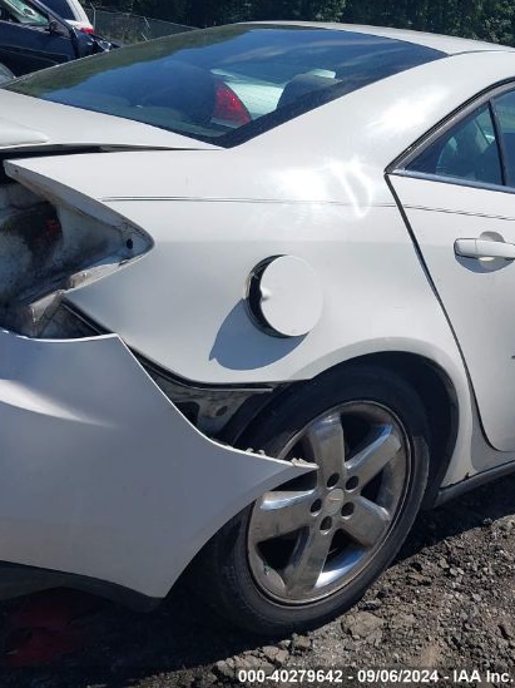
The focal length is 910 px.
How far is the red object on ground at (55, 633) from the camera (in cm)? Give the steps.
Edge pixels: (10, 613), (97, 613)
Actual size ≈ 22.4 cm
Apparent size = 97 - 10 = 87 px
Distance from the camera = focal length · actual size / apparent size = 910 · 22.4 / 87 = 234.3 cm
